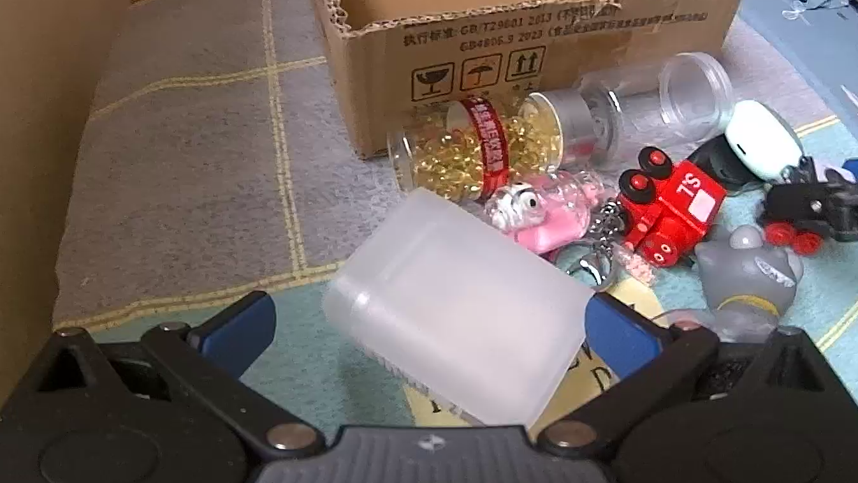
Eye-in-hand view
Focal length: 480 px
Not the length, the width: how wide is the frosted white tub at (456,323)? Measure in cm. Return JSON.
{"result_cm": 8.1}

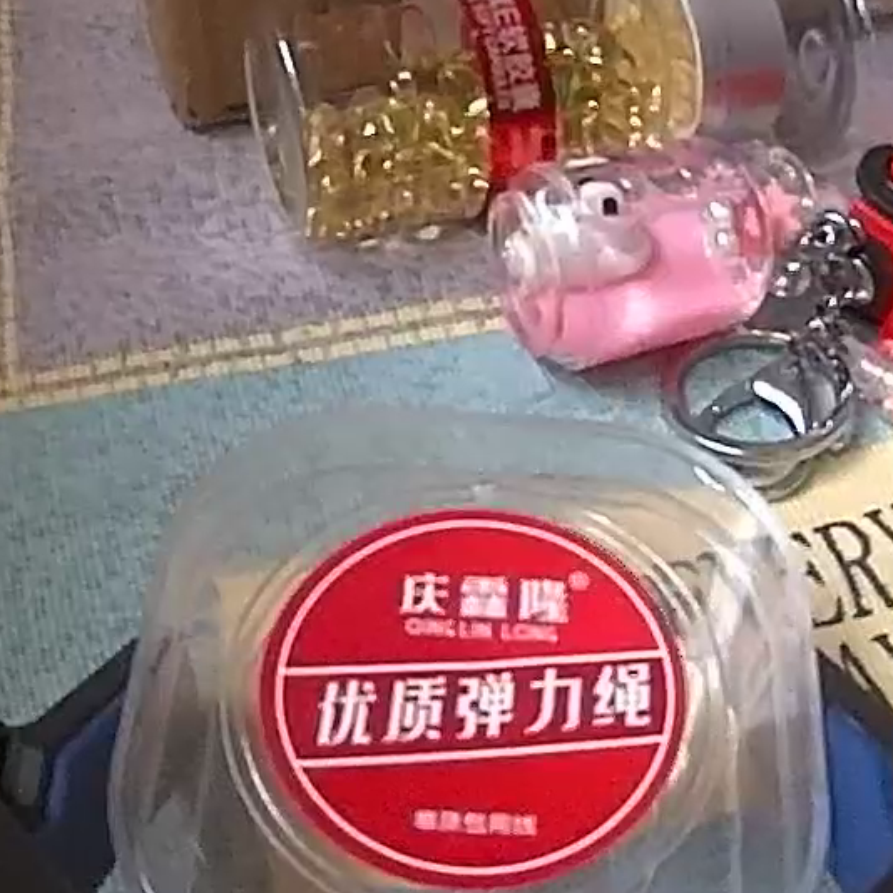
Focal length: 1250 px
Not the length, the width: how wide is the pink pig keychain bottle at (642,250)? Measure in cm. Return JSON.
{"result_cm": 3.1}

